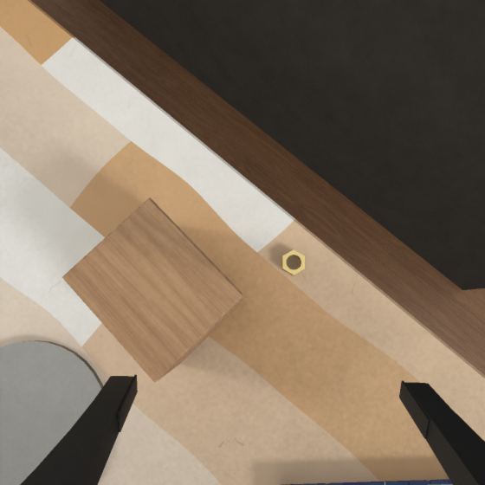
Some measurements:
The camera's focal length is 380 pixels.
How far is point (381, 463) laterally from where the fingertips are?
I'd say 7 centimetres to the right.
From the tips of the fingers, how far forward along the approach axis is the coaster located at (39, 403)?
9 centimetres in the pointing direction.
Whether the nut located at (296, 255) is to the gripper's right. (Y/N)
Y
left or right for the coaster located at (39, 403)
I'd say left.
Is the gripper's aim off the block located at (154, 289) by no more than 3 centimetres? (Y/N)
N
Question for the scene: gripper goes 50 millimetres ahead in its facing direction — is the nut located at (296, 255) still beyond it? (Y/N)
Y
